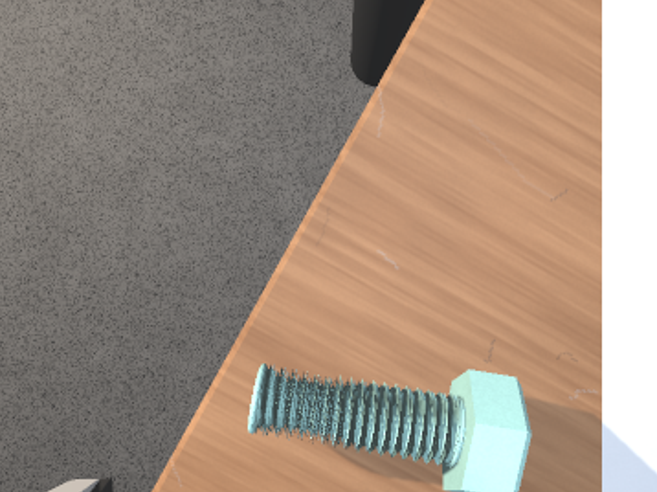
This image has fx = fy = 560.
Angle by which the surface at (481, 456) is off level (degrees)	0
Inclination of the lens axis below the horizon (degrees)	84
